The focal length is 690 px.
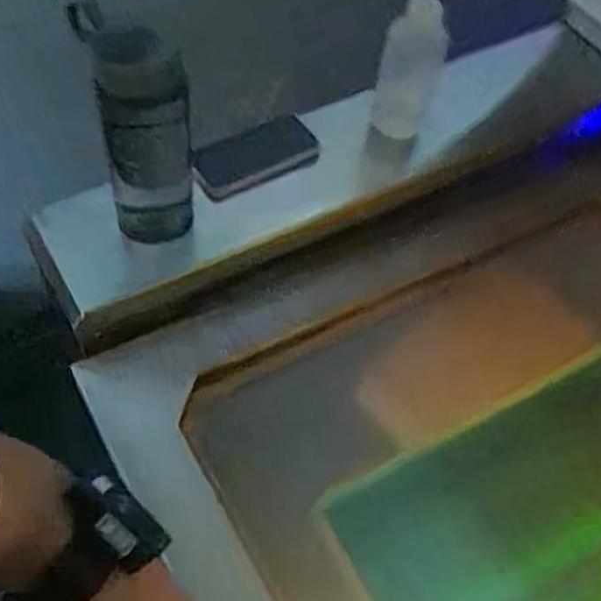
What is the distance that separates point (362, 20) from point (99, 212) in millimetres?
396

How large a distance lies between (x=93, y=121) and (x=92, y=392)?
283 mm

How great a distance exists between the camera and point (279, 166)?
856 mm

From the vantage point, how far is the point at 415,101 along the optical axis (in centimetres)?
92.0

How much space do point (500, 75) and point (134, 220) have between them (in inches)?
25.23

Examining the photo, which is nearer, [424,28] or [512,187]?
[424,28]

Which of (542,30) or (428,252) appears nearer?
(428,252)

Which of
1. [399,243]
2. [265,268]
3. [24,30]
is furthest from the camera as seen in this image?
[399,243]

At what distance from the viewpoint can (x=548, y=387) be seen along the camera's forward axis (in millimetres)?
872

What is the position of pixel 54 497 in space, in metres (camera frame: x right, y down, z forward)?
(-0.165, 0.132, 0.458)

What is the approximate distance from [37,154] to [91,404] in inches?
11.15

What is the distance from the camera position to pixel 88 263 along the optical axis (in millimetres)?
793

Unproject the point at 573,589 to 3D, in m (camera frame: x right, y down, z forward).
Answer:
(0.294, 0.311, 0.749)

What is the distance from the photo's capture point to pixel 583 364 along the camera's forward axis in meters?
0.886

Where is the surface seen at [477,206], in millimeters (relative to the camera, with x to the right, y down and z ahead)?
(239, -127, 952)

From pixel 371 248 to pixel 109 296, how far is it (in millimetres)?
337

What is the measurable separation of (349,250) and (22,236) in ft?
1.300

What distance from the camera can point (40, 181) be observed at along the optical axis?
0.790m

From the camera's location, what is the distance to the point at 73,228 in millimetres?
793

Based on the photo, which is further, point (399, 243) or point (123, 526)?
point (399, 243)

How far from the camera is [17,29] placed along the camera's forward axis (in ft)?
2.136

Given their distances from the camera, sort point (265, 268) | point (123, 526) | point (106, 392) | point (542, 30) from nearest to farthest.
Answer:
1. point (123, 526)
2. point (106, 392)
3. point (265, 268)
4. point (542, 30)

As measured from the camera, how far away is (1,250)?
812mm
